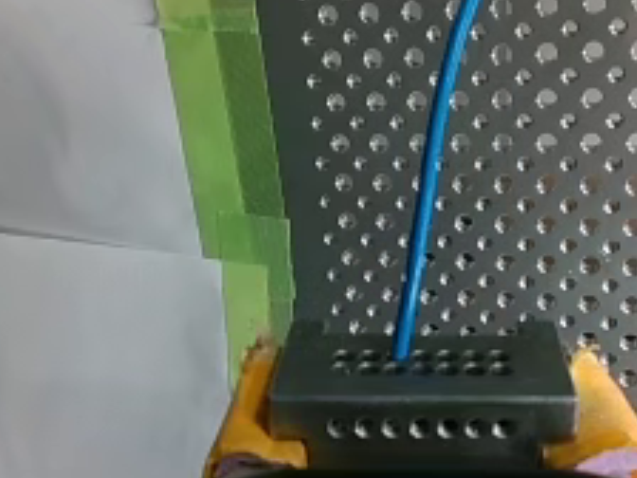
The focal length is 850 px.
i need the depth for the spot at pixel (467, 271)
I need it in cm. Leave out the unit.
42.1
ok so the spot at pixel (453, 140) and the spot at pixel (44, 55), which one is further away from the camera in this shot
spot at pixel (44, 55)
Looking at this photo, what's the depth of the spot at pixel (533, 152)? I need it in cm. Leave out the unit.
38.9
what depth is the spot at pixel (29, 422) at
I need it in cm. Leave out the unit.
57.9
